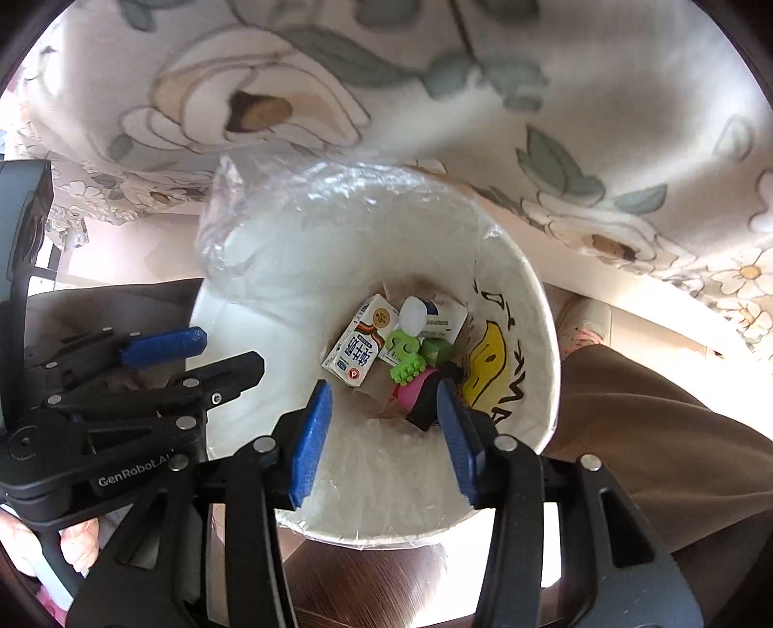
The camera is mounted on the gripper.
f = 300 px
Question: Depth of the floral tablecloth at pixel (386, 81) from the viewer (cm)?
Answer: Approximately 5.0 cm.

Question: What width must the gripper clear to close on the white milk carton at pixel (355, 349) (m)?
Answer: Something like 0.053 m.

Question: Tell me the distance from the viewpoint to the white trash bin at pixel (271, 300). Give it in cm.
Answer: It's about 24.5 cm away.

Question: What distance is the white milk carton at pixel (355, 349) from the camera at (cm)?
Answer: It's about 35.8 cm away.

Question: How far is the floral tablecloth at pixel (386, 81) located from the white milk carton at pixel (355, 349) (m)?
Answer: Estimated: 0.323 m.

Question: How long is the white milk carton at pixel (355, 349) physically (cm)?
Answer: Somewhere around 11.7 cm.

